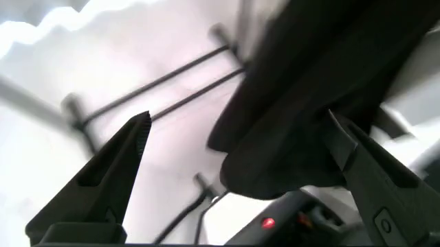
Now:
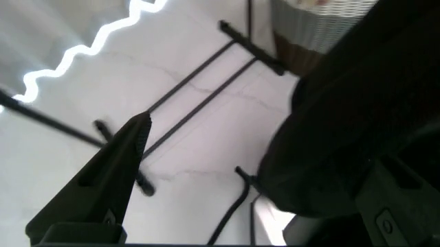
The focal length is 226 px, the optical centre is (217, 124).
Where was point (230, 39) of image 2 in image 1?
[221, 45]
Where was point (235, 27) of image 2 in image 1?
[228, 36]
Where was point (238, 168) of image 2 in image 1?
[199, 174]
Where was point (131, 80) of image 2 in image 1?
[114, 63]
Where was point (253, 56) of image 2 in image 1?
[240, 67]
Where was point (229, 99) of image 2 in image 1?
[208, 103]
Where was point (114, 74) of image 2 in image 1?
[97, 52]
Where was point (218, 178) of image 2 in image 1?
[180, 179]
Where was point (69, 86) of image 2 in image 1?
[46, 53]
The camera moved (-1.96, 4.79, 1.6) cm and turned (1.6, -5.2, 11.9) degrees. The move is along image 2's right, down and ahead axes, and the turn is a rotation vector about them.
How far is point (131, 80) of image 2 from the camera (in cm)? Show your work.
Same point in image 1: (114, 63)
Lens distortion: small
Corrected for the turn = (114, 63) rotated by (-1.6, 5.2, -11.9) degrees = (129, 91)
Parallax in y = 91 - 80 = 11 px
Pixels from centre = 91 - 124 = -33 px
Depth = (focal length × move down - pixels from centre × move ahead) / parallax = (226 × 4.79 - (-33) × 1.6) / 11 = (1082.54 - (-52.8)) / 11 = 1135.34 / 11 = 103.2 cm
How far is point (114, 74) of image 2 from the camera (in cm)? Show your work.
Same point in image 1: (97, 52)
Lens distortion: small
Corrected for the turn = (97, 52) rotated by (-1.6, 5.2, -11.9) degrees = (112, 85)
Parallax in y = 85 - 74 = 11 px
Pixels from centre = 85 - 124 = -39 px
Depth = (focal length × move down - pixels from centre × move ahead) / parallax = (226 × 4.79 - (-39) × 1.6) / 11 = (1082.54 - (-62.4)) / 11 = 1144.94 / 11 = 104.1 cm
